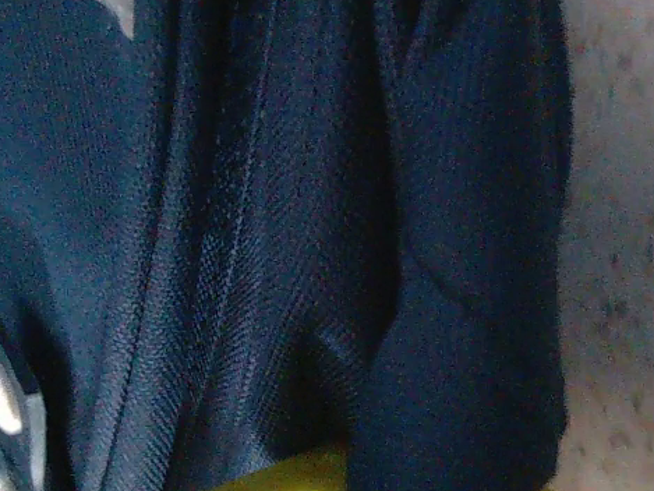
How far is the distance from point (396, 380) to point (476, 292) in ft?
0.053

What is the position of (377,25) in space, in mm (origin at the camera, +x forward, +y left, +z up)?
(88, -8, 35)

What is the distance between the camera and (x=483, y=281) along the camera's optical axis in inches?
2.82

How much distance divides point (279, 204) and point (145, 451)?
0.201ft

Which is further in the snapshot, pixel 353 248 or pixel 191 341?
pixel 191 341

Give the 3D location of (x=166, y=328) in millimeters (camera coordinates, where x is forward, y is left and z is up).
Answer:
(109, 31, -16)

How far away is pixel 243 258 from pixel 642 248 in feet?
0.237

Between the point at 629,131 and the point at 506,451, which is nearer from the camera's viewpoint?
the point at 506,451

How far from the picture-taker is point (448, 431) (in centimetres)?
6.7

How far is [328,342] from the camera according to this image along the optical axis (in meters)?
0.090

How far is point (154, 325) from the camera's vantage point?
110 millimetres

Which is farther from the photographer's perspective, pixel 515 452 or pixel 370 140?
pixel 370 140

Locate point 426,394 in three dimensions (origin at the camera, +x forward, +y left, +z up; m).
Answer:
(0.070, -0.013, -0.019)

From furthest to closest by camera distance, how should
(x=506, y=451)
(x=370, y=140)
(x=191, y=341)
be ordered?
(x=191, y=341), (x=370, y=140), (x=506, y=451)

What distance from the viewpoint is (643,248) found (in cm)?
9.2

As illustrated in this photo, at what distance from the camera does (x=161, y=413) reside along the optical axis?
0.370 ft

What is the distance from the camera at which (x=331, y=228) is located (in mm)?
90

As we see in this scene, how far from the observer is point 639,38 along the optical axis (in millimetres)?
90

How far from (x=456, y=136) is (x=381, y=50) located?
2.2 centimetres

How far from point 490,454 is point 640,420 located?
0.048 metres

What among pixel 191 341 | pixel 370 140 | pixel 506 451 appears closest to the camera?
pixel 506 451

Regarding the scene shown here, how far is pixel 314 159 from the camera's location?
9.2cm

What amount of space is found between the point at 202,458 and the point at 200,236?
4.6 cm
